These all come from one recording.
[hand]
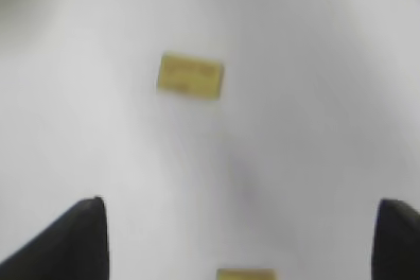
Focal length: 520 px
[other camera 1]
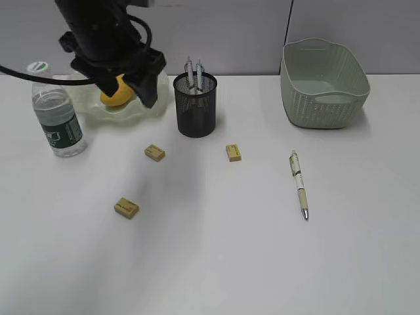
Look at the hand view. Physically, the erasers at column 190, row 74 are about 3.3 cm in length.
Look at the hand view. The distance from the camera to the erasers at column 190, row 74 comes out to 27.0 cm.
